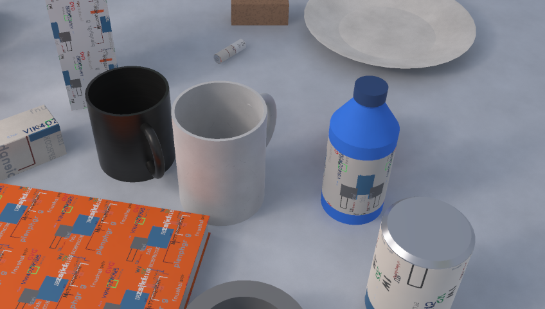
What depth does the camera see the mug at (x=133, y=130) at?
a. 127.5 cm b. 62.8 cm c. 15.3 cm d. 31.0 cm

b. 62.8 cm

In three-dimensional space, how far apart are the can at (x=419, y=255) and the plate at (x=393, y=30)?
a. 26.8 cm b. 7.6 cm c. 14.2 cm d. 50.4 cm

d. 50.4 cm

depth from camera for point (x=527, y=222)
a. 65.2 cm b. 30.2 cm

a. 65.2 cm

